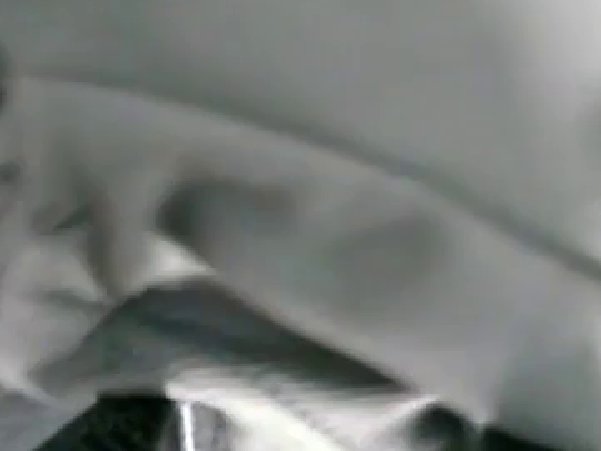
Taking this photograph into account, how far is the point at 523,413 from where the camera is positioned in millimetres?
100

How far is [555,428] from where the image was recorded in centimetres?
10.1

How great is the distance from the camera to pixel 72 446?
0.318 ft

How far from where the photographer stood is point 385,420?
10.2cm

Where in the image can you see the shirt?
(268,240)

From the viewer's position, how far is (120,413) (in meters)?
0.103

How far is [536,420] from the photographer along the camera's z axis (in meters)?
0.100
